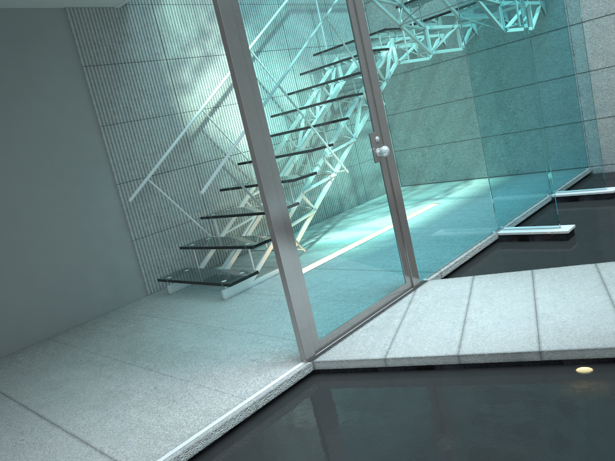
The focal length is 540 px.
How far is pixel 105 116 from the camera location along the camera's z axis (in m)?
3.63

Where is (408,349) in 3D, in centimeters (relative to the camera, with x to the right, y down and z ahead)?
(38, 45, 206)

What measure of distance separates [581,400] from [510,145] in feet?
6.24

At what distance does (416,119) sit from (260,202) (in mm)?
2078

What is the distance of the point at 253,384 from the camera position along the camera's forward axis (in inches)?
81.8

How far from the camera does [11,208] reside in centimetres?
322

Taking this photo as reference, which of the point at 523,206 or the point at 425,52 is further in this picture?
the point at 523,206

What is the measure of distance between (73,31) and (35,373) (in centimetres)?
216

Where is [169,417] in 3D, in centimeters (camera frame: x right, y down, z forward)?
(-50, 68, 197)

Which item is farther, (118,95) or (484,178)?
(118,95)

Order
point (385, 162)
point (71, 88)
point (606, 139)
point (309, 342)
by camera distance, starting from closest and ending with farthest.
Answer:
point (309, 342), point (385, 162), point (71, 88), point (606, 139)

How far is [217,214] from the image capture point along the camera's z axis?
3944mm

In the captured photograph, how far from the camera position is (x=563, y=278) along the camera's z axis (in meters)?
2.39

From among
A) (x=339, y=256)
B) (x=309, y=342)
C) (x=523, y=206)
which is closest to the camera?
(x=309, y=342)

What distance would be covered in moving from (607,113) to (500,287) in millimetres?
2865

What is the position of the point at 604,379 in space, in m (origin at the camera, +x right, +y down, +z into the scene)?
(0.92, 0.46, 1.68)

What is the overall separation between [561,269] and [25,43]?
3.31 m

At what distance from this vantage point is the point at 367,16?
251 centimetres

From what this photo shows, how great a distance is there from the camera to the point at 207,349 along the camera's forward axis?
2.55 meters

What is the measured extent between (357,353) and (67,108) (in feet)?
8.37

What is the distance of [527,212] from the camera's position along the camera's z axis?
323 centimetres

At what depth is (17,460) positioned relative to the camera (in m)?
1.92

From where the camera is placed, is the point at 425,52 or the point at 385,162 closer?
the point at 385,162
